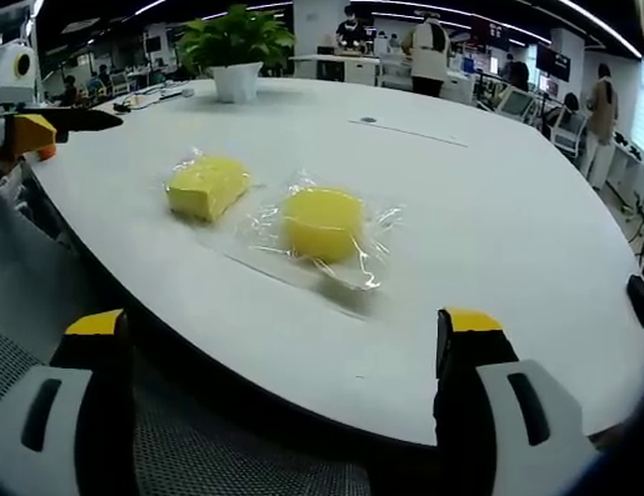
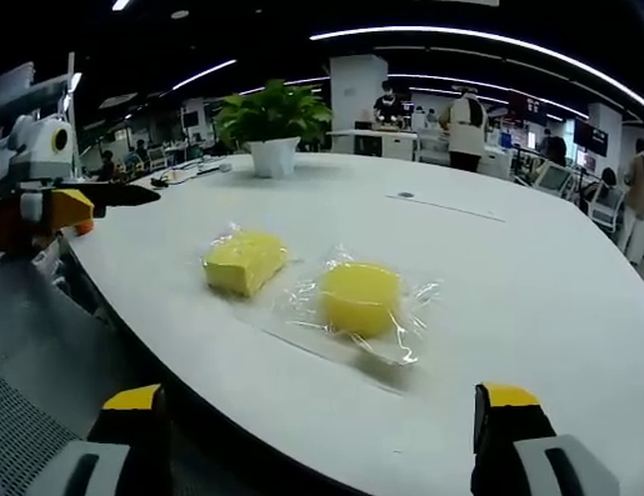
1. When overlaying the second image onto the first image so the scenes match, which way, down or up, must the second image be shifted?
Up.
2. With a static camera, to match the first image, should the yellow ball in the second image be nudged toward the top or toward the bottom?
Toward the top.
